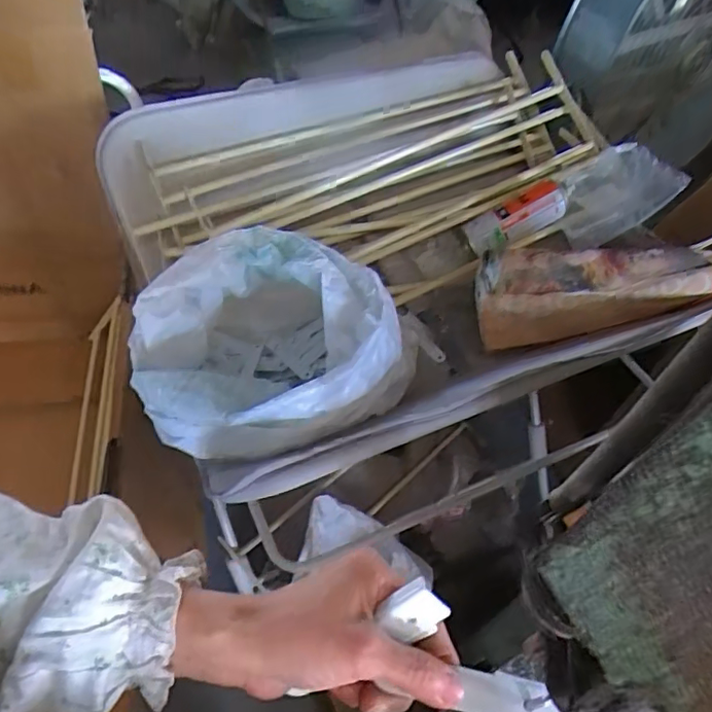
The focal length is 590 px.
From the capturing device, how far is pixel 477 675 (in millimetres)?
303

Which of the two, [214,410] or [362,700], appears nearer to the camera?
[362,700]

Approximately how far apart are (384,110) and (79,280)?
2.545 feet

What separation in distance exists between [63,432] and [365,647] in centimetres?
131.6

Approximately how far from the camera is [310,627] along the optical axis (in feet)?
0.93

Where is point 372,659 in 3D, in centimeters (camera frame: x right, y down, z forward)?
(0.8, 14.4, 27.9)

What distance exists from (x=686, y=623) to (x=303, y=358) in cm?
64.8

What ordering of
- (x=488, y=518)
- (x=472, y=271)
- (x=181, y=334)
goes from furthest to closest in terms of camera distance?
(x=488, y=518), (x=472, y=271), (x=181, y=334)

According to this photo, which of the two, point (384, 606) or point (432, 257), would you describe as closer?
point (384, 606)

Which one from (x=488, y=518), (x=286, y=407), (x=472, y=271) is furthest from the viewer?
(x=488, y=518)

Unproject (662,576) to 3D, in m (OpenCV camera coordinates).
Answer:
(0.061, 0.044, 0.118)

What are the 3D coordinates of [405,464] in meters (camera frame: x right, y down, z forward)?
(0.118, 0.258, 1.391)

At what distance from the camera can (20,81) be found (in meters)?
0.97

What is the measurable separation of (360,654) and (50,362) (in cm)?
141.1

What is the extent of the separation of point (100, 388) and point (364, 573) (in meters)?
1.36

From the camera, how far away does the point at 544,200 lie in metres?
0.90

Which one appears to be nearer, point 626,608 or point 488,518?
point 626,608

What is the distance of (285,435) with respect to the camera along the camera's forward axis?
626 millimetres

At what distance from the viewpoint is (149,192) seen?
886mm

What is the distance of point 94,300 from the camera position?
1359 millimetres

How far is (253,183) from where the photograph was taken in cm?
91.0

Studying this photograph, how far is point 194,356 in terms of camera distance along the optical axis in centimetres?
70.2

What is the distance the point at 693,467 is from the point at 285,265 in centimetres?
58.4
